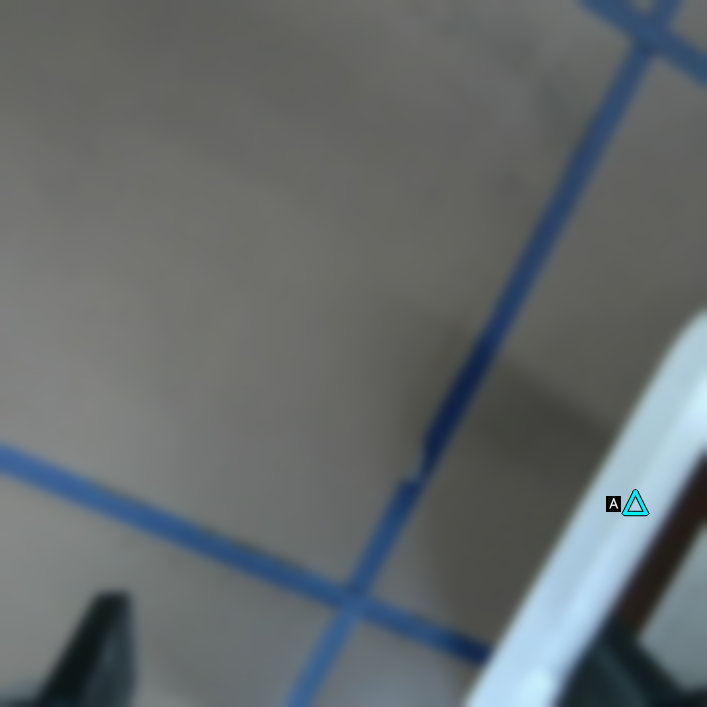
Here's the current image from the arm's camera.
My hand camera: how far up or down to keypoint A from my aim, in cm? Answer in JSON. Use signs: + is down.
{"down_cm": -3.7}
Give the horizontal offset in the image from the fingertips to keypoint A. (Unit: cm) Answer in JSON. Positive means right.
{"right_cm": 4.9}
